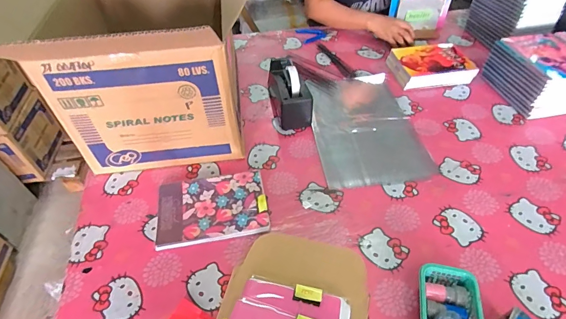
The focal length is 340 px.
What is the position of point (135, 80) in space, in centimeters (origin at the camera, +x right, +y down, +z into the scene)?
(-26.4, -14.1, 61.3)

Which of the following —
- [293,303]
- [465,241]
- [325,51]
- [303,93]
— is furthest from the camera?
[325,51]

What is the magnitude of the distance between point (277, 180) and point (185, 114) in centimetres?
24.3

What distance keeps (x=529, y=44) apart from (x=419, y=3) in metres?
0.41

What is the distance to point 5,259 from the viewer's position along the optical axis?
1.56 m

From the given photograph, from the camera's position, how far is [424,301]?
53.7 centimetres

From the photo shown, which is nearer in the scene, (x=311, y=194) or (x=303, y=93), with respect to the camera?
(x=311, y=194)

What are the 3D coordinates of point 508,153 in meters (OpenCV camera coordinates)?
(0.536, -0.013, 0.817)

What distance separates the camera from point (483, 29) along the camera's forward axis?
117.8cm

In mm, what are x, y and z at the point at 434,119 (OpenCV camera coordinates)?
(401, -107, 908)

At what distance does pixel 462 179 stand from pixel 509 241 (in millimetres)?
159

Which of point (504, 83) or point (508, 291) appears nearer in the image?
point (508, 291)

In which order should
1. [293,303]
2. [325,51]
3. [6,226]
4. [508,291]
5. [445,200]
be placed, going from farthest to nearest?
[6,226] > [325,51] > [445,200] > [508,291] > [293,303]

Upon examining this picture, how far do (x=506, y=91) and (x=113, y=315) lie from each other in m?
1.09

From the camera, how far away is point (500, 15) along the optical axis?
110.6 cm

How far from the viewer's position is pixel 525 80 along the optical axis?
2.939 ft

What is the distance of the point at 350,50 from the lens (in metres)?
1.18

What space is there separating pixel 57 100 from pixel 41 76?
0.157 feet

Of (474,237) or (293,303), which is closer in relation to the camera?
(293,303)

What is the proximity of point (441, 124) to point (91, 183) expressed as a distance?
871mm

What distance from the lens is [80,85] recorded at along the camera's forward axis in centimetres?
61.1

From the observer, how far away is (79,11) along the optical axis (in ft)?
2.86

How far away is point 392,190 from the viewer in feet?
2.44
